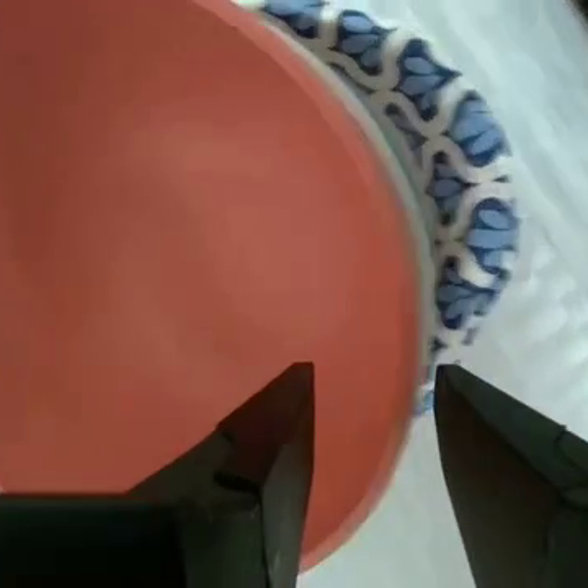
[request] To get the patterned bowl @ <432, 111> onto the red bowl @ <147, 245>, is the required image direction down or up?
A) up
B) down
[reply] B)
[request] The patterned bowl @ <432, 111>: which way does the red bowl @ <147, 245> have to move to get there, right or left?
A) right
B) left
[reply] A)
